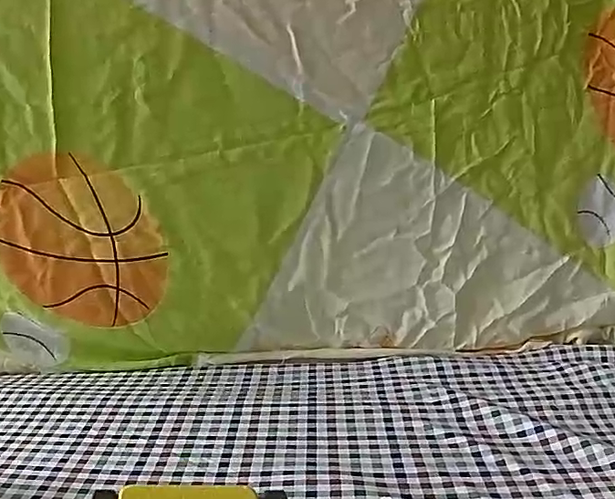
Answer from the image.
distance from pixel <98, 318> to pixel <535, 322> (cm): 40.6
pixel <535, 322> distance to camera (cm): 50.7
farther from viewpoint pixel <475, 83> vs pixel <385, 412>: pixel <475, 83>
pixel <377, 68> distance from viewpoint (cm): 46.1
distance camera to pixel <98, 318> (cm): 46.6
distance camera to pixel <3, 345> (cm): 47.5
